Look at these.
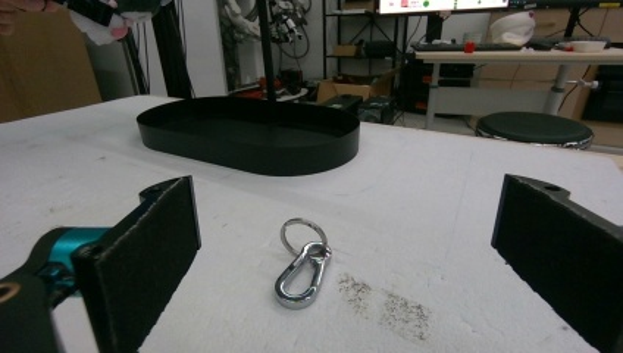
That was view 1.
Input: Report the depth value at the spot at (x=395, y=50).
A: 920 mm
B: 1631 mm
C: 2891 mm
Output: C
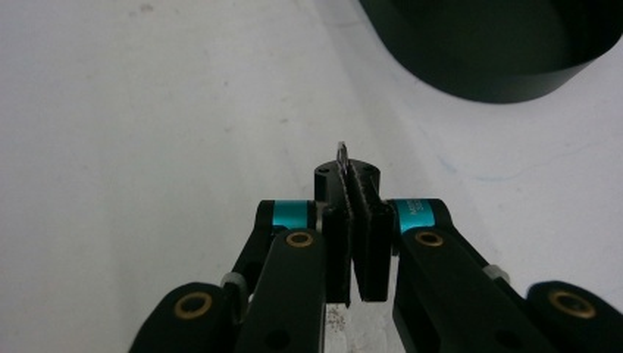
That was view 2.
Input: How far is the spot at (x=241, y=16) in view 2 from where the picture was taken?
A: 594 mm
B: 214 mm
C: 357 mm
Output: B
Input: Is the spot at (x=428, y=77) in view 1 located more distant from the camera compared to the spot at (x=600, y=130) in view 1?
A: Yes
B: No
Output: A
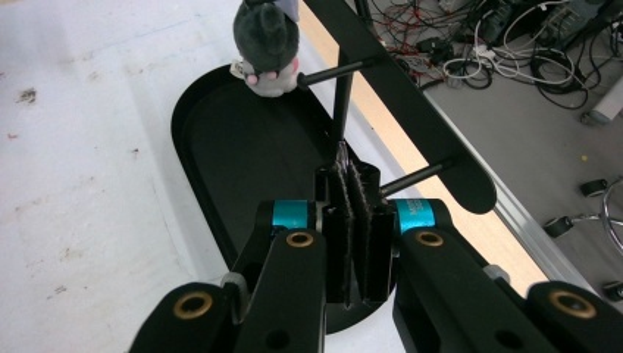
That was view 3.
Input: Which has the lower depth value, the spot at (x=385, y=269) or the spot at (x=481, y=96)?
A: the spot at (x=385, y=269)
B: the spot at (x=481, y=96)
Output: A
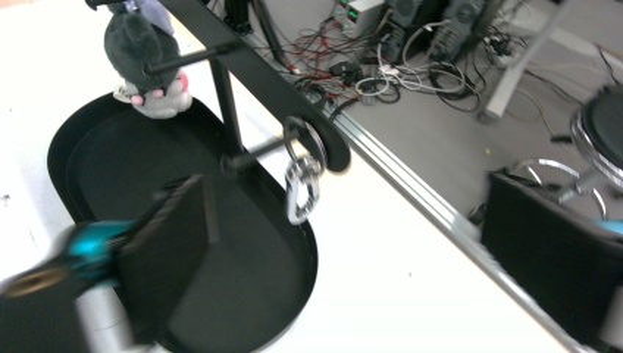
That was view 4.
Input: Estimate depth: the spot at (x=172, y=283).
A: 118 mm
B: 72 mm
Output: B
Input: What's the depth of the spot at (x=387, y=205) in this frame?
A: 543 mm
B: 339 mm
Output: B
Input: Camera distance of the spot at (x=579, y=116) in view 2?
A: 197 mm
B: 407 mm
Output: A
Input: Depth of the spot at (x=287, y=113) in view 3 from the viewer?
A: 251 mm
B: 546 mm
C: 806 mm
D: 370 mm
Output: D
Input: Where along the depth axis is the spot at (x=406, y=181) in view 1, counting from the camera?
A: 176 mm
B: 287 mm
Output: B
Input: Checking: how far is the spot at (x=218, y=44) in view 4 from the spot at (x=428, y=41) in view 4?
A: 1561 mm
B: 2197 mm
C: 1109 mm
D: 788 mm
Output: A
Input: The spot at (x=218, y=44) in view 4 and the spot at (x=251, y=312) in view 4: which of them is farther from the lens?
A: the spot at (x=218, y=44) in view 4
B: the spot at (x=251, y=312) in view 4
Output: B
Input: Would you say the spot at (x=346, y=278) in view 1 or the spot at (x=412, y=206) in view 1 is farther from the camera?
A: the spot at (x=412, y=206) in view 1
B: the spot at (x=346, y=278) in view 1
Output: A
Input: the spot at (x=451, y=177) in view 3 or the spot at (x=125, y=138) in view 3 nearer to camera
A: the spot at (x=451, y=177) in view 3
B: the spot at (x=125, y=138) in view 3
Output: A
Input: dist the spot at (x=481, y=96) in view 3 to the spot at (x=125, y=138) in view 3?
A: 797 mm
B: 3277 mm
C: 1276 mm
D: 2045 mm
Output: C
